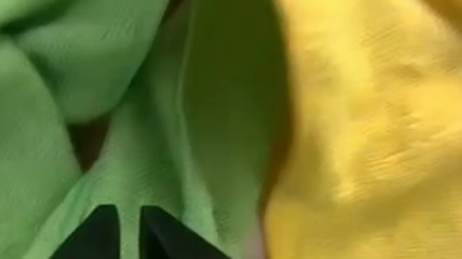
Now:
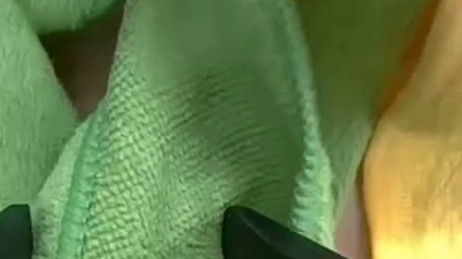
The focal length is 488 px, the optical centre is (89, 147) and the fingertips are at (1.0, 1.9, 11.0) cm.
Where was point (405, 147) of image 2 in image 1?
[286, 207]
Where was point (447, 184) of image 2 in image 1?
[311, 231]
